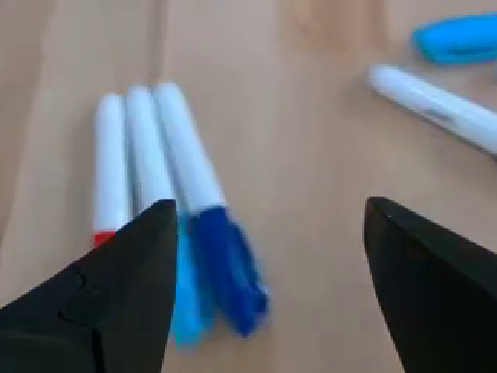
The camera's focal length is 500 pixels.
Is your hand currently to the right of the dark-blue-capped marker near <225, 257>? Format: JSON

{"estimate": true}

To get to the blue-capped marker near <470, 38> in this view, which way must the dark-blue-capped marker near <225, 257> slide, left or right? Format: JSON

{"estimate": "right"}

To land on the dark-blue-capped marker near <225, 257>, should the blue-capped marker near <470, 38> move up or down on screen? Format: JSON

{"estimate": "down"}

